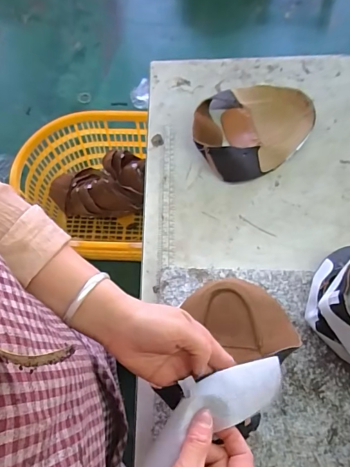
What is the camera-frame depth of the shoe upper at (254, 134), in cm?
59.6
